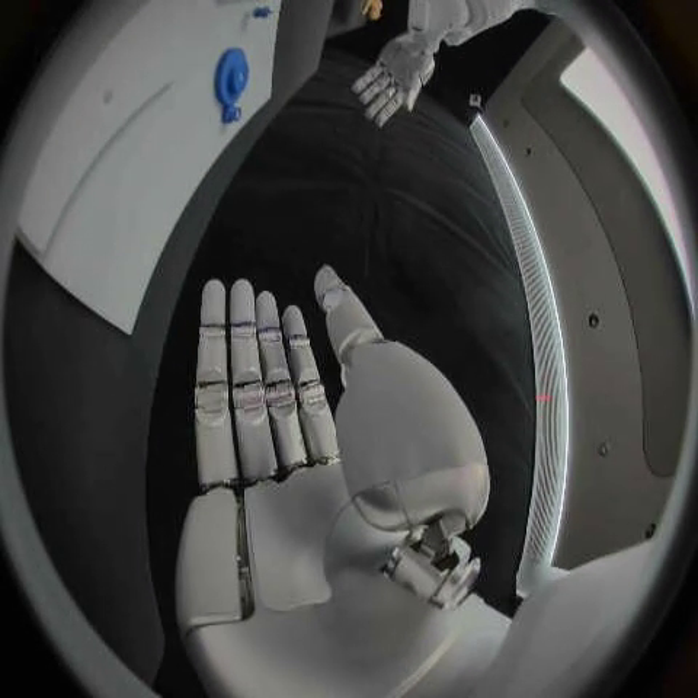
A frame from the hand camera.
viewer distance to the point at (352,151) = 916 mm
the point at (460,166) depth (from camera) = 1348 mm
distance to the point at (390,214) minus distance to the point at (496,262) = -260 mm
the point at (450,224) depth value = 1032 mm
